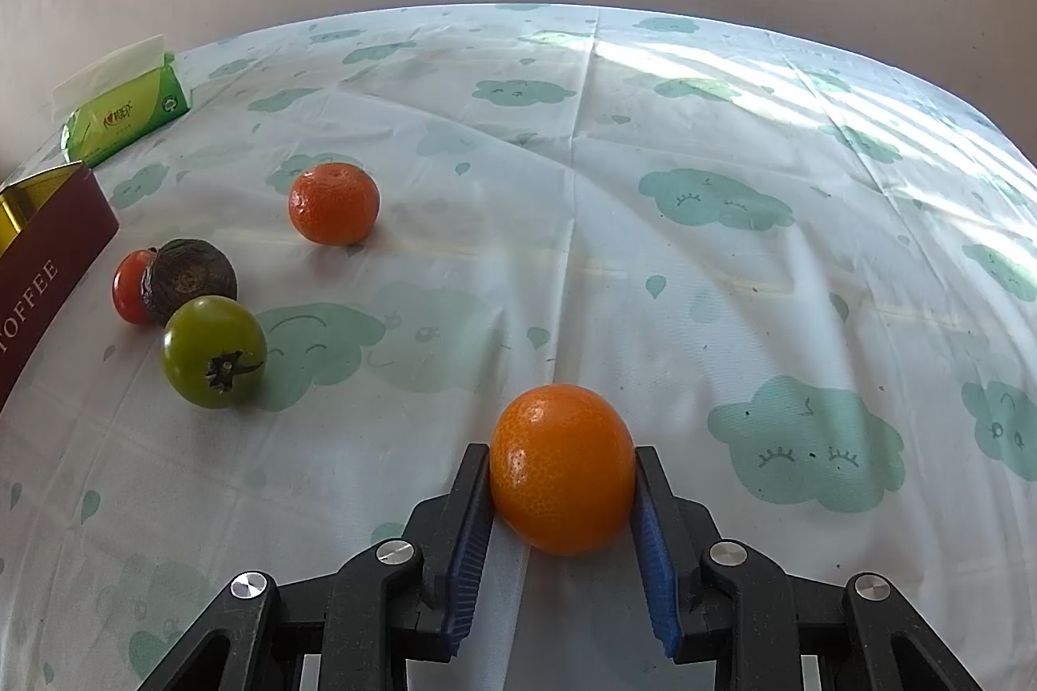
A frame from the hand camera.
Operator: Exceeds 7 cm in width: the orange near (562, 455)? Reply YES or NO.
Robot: NO
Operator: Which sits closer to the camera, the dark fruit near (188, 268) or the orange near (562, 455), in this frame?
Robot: orange
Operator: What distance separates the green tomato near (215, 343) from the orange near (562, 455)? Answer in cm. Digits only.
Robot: 11
